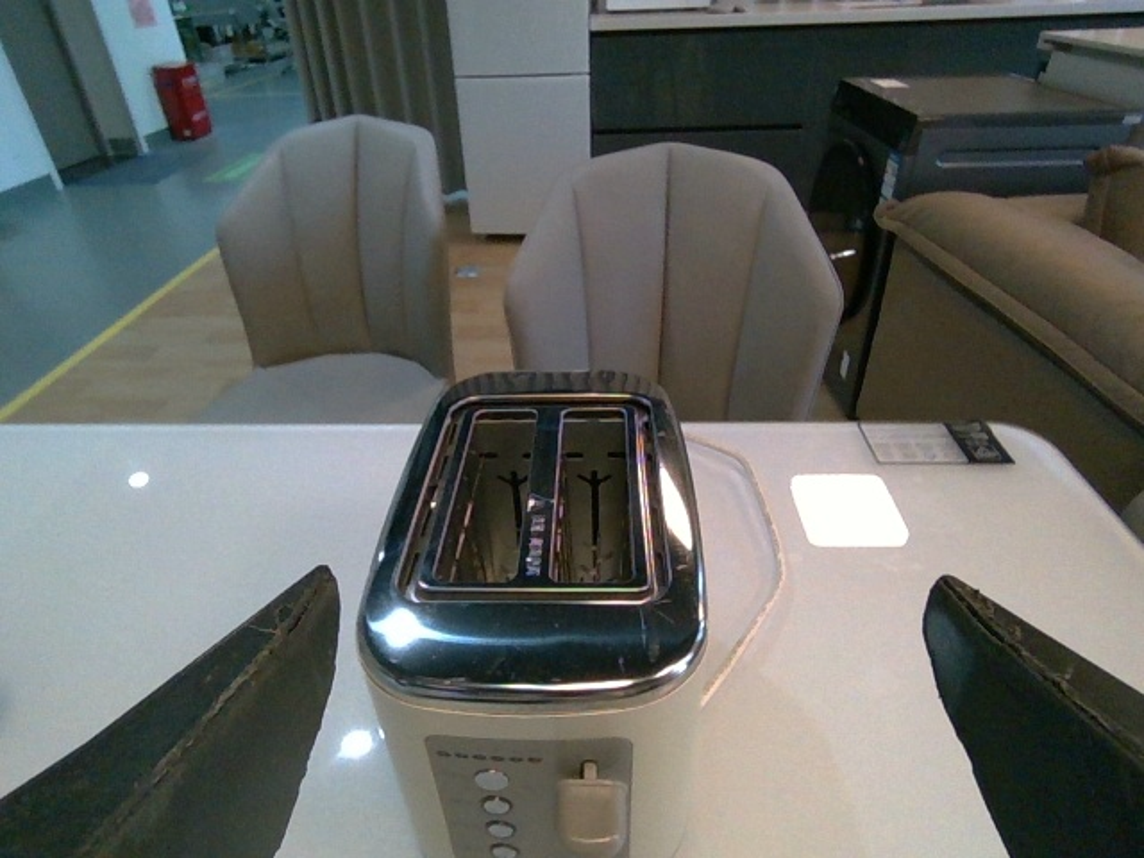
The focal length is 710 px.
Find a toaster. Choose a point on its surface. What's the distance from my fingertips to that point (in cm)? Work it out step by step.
Where the fingertips would meet: pixel (628, 597), depth ~ 10.0 cm
Toaster: pixel (533, 617), depth ~ 29.4 cm
Forward = object depth - fingertip depth = 29.4 - 10.0 = 19.4 cm
Right of the fingertips ~ -2.4 cm
Down from the fingertips ~ 5.2 cm
Straight-line distance = sqrt(forward**2 + right**2 + down**2) = sqrt(19.4**2 + (-2.4)**2 + 5.2**2) = 20.2 cm
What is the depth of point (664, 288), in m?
1.123
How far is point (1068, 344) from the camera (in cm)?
111.3
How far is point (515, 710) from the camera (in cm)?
26.9
